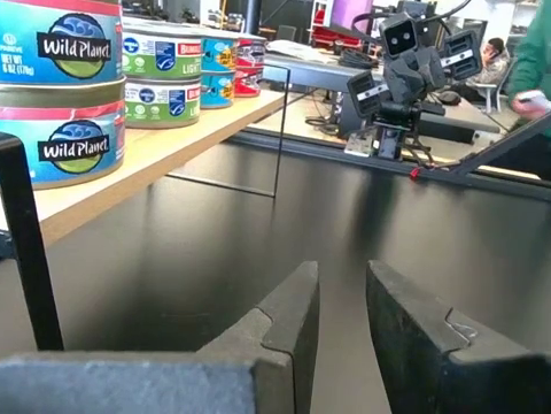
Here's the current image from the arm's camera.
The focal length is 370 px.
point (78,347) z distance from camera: 0.294 m
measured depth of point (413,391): 0.066 m
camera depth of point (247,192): 0.585 m
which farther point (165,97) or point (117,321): Point (117,321)
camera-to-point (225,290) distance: 0.369 m
